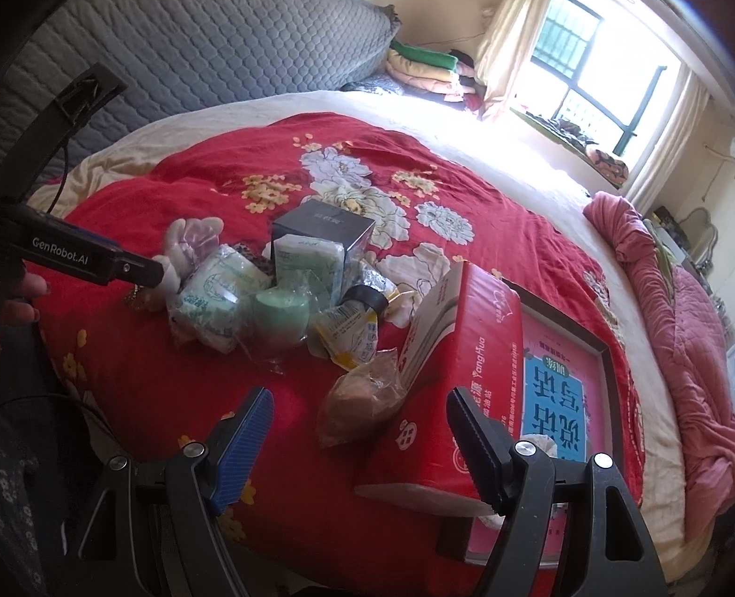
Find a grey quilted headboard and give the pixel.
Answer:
[228,50]

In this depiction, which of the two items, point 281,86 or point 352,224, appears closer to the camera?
point 352,224

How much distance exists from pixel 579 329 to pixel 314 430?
0.363 m

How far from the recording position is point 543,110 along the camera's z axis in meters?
2.306

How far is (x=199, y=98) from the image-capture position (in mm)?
535

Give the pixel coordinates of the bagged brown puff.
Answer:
[363, 396]

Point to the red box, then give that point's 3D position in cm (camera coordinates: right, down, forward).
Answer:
(462,368), at (5.5, 4.0, 15.7)

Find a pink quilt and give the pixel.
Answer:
[672,298]

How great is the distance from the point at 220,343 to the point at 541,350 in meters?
0.341

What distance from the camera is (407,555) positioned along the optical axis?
14.7cm

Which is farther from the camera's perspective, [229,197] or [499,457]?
[229,197]

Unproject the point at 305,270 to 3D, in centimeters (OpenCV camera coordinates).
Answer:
(-4.6, -2.1, 21.4)

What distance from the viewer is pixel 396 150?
57.0cm

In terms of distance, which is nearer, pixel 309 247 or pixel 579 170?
pixel 309 247

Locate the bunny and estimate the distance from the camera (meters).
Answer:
[190, 247], 0.214 meters

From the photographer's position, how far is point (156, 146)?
0.382 meters

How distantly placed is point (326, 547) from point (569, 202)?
1.322 meters

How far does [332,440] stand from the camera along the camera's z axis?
0.171 m

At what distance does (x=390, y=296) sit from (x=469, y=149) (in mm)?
835

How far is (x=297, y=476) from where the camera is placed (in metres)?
0.166

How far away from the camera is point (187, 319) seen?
0.554ft

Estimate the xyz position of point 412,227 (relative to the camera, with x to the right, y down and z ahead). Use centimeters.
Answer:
(6.2, -9.9, 39.2)
